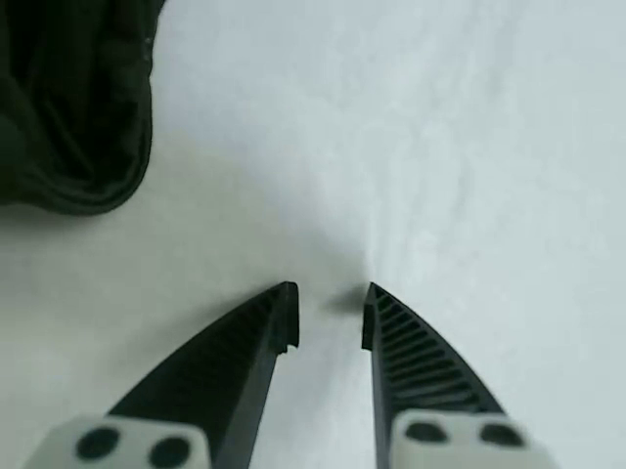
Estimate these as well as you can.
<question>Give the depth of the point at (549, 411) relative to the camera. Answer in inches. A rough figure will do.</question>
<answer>approximately 6 in</answer>
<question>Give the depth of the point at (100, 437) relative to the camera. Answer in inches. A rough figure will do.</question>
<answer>approximately 3 in</answer>
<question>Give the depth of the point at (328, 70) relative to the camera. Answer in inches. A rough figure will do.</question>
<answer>approximately 4 in</answer>
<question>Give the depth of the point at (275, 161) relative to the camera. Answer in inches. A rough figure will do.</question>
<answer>approximately 5 in</answer>
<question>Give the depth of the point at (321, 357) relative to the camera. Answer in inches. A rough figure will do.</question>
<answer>approximately 5 in</answer>
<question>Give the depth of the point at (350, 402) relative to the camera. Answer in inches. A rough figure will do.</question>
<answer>approximately 5 in</answer>
